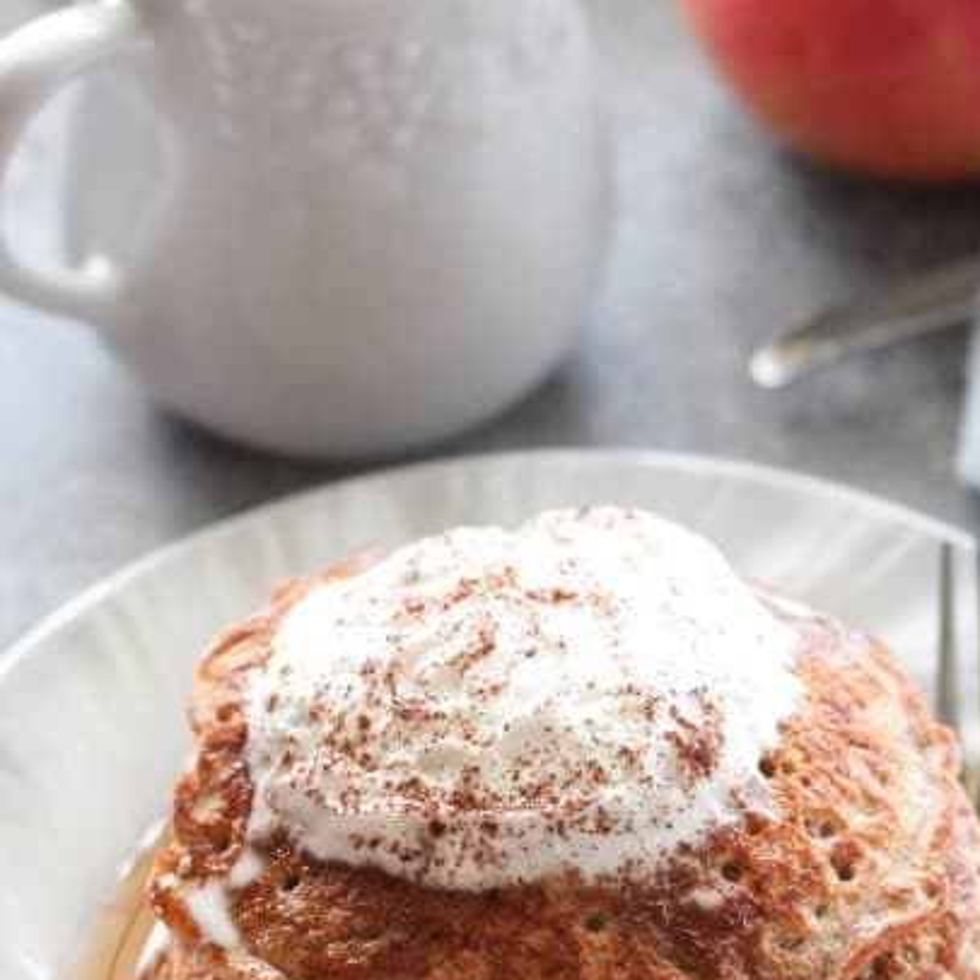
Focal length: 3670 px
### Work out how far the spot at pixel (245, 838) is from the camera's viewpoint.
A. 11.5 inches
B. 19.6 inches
B

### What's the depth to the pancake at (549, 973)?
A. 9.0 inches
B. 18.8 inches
B

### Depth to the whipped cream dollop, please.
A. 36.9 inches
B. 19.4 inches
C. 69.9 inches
B

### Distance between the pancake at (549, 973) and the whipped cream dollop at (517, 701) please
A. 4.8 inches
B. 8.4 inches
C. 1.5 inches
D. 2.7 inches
C

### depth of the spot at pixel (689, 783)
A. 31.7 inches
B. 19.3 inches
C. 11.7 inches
B

